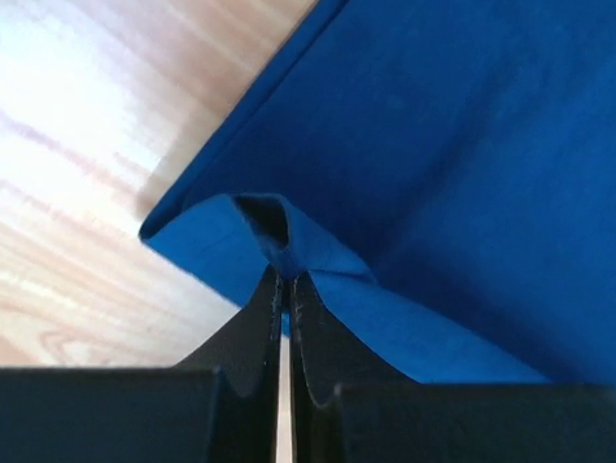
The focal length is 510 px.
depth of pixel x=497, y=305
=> roughly 277 mm
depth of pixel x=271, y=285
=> roughly 126 mm
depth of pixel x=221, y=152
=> roughly 207 mm
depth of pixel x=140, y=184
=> roughly 206 mm
